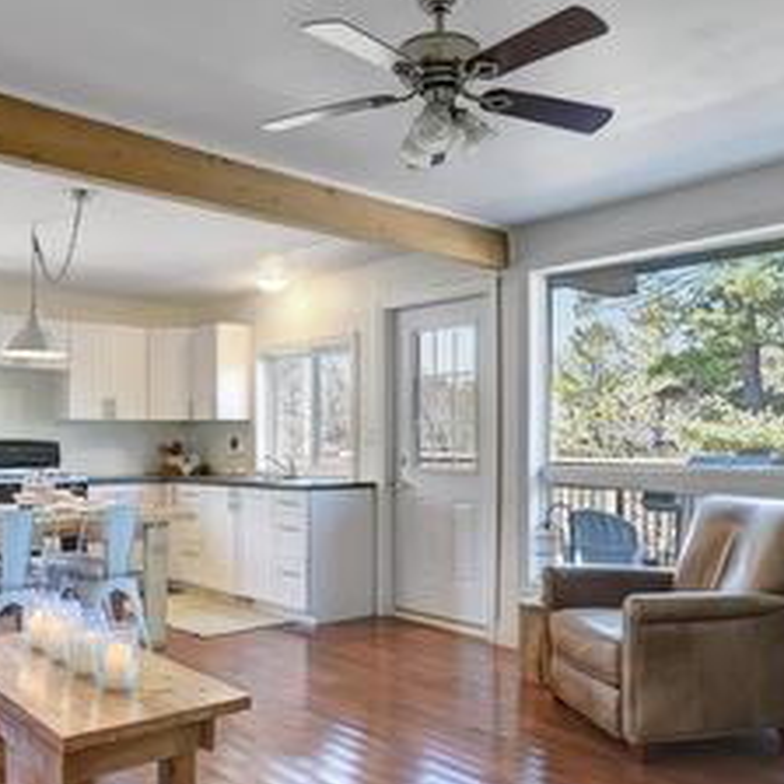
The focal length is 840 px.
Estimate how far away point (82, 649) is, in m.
2.719
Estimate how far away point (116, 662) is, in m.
2.596
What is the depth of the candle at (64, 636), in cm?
283.2
